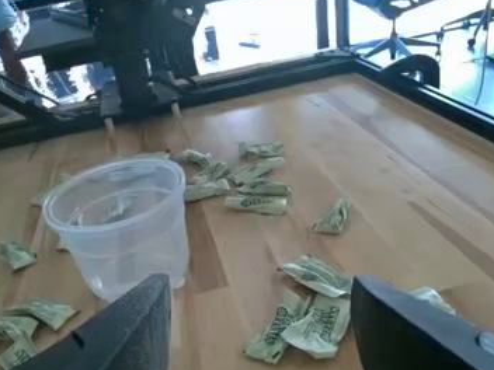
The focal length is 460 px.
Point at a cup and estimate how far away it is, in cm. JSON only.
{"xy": [118, 227], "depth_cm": 29.7}
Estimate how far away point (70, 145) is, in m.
0.68
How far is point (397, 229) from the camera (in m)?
0.39
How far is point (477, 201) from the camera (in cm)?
40.0
